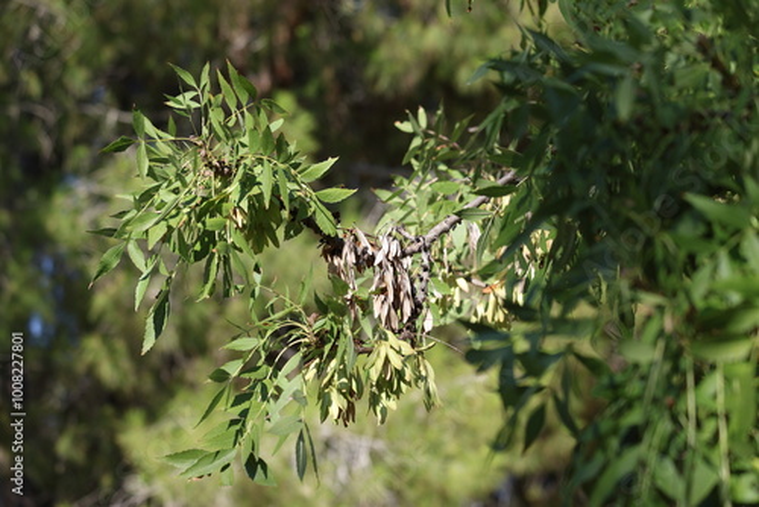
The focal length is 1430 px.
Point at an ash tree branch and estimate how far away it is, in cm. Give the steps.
Position in the image: (453, 220)
Edge pixels: (404, 255), (515, 173)
Size in the image = √((515 - 404)² + (255 - 173)²) = 138 px
True size ≈ 11.3 cm
Distance = focal length · true size / size in the image = 1430 · 11.3 / 138 = 117.1 cm
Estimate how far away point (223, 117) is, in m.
1.07
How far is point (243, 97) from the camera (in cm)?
106.5
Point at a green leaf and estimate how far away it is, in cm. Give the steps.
Position in the image: (157, 319)
Edge pixels: (143, 354), (167, 280)
Size in the image = √((167 - 143)² + (354 - 280)²) = 78 px
True size ≈ 5.7 cm
Distance = focal length · true size / size in the image = 1430 · 5.7 / 78 = 104.5 cm
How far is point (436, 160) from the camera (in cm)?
125.3
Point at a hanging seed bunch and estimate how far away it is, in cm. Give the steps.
Position in the image: (386, 277)
Edge pixels: (343, 234), (430, 327)
Size in the image = √((430 - 343)² + (327 - 234)²) = 127 px
True size ≈ 9.7 cm
Distance = focal length · true size / size in the image = 1430 · 9.7 / 127 = 109.2 cm
